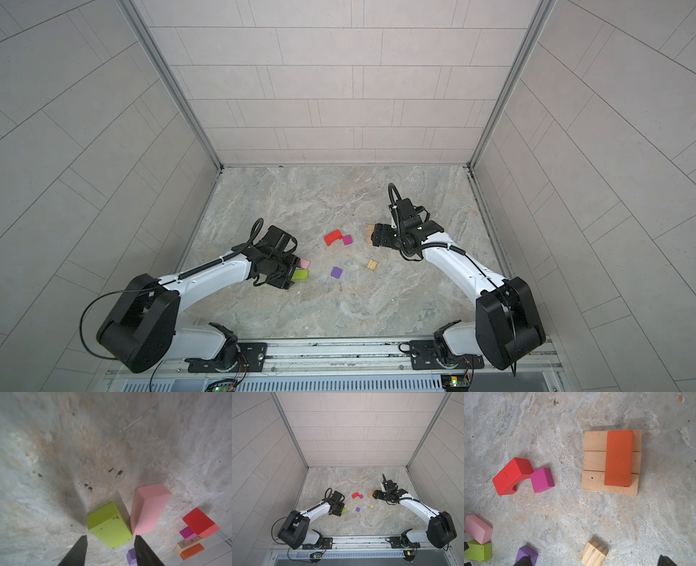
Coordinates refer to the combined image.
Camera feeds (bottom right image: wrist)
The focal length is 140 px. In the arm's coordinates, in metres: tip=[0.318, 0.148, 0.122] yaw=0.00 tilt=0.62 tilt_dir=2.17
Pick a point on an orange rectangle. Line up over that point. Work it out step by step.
Orange rectangle: at (618, 458)
Going straight down, the gripper lands at: (623, 524)
Offset right in the image ≈ 0.001 m
Offset up in the image ≈ 0.078 m
Image right, in the arm's axes = (cos(yaw), sin(yaw)) = (cos(0.00), sin(0.00)) = (1.000, 0.000)
Image up, in the arm's axes = (-sin(yaw), cos(yaw)) = (0.000, 1.000)
Move = offset right * image right + offset up * image up = 0.001 * (1.000, 0.000) + 0.078 * (0.000, 1.000) = (0.001, 0.078) m
Target = tip + move = (0.318, 0.148) + (0.001, 0.078) = (0.319, 0.226) m
Length of the move = sqrt(0.001^2 + 0.078^2) = 0.078 m
Lined up before the move (within 0.02 m)? 0.078 >= 0.02, so no
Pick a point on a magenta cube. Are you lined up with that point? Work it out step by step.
Magenta cube: at (541, 479)
Going straight down, the gripper lands at: (623, 524)
Offset right in the image ≈ -0.120 m
Offset up in the image ≈ 0.059 m
Image right, in the arm's axes = (cos(yaw), sin(yaw)) = (cos(0.00), sin(0.00)) = (1.000, 0.000)
Image up, in the arm's axes = (-sin(yaw), cos(yaw)) = (0.000, 1.000)
Move = offset right * image right + offset up * image up = -0.120 * (1.000, 0.000) + 0.059 * (0.000, 1.000) = (-0.120, 0.059) m
Target = tip + move = (0.318, 0.148) + (-0.120, 0.059) = (0.198, 0.207) m
Length of the move = sqrt((-0.120)^2 + 0.059^2) = 0.134 m
Lined up (within 0.02 m)? 0.134 >= 0.02, so no
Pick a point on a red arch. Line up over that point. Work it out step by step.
Red arch: at (509, 475)
Going straight down, the gripper lands at: (623, 524)
Offset right in the image ≈ -0.171 m
Offset up in the image ≈ 0.066 m
Image right, in the arm's axes = (cos(yaw), sin(yaw)) = (cos(0.00), sin(0.00)) = (1.000, 0.000)
Image up, in the arm's axes = (-sin(yaw), cos(yaw)) = (0.000, 1.000)
Move = offset right * image right + offset up * image up = -0.171 * (1.000, 0.000) + 0.066 * (0.000, 1.000) = (-0.171, 0.066) m
Target = tip + move = (0.318, 0.148) + (-0.171, 0.066) = (0.147, 0.214) m
Length of the move = sqrt((-0.171)^2 + 0.066^2) = 0.183 m
Lined up before the move (within 0.02 m)? 0.183 >= 0.02, so no
